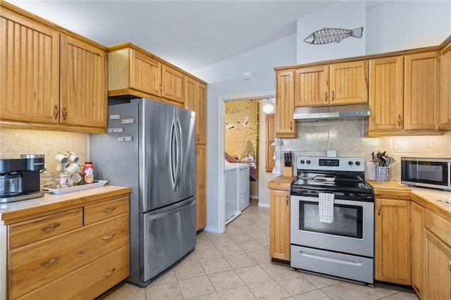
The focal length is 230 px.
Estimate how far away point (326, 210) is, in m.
2.24
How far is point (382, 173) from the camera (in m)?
2.52
